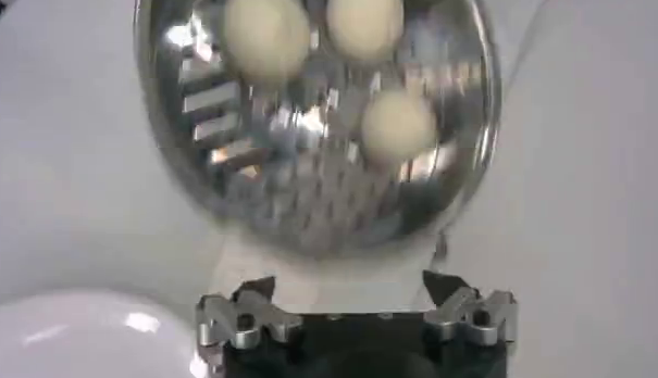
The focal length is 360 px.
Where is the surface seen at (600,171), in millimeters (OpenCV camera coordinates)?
(331, -22, 423)

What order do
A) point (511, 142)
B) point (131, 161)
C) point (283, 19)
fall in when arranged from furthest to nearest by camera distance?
point (511, 142), point (131, 161), point (283, 19)

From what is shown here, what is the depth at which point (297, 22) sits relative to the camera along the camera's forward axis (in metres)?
0.278

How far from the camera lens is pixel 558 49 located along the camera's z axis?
0.581 metres

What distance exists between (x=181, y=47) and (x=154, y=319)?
288 mm

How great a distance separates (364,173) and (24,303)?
358 millimetres

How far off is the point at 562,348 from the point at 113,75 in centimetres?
56.6

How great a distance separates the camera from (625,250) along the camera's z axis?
35.9 centimetres

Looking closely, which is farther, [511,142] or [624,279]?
[511,142]

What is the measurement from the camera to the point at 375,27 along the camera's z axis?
0.994 ft

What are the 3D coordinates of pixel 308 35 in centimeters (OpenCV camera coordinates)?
(-1.7, -12.7, 29.4)

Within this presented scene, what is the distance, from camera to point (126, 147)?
15.59 inches

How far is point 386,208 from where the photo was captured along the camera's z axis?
0.334m

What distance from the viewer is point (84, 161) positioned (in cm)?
38.0

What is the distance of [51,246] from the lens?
1.191 feet

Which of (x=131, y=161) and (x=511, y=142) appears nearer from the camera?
(x=131, y=161)

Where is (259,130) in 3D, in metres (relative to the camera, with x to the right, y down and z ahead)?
(-0.058, -0.049, 0.300)

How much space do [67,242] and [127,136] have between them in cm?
12.8

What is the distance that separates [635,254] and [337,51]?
0.360m

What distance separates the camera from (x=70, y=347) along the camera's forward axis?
36.2 centimetres

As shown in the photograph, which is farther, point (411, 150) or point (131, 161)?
point (131, 161)

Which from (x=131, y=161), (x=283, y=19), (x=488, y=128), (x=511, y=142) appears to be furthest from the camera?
(x=511, y=142)

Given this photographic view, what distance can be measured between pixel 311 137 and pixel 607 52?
47.8 cm
